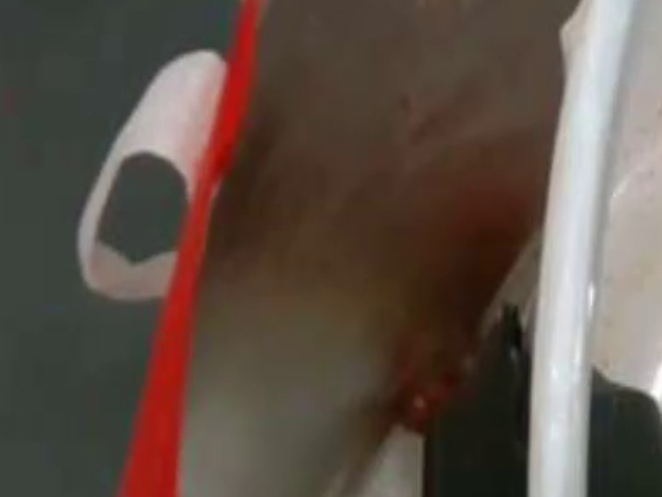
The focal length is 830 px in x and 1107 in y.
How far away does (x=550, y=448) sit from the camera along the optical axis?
9.8cm

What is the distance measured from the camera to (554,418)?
9.9 cm

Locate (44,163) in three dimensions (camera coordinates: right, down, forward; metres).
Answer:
(-0.143, -0.030, 0.450)

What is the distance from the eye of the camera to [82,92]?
474mm

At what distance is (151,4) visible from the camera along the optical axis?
0.512 metres

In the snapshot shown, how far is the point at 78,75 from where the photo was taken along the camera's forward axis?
47.7 cm

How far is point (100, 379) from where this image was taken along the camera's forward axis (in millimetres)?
413

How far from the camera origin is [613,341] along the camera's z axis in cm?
16.0

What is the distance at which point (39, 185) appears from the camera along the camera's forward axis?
44.4 cm

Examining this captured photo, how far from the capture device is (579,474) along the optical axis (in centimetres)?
9.7
